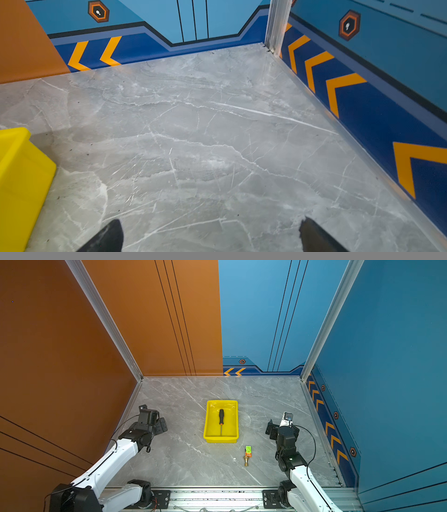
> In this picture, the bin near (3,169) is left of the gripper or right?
Left for the bin near (3,169).
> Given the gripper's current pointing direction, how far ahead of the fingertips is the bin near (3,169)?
About 3.8 in.
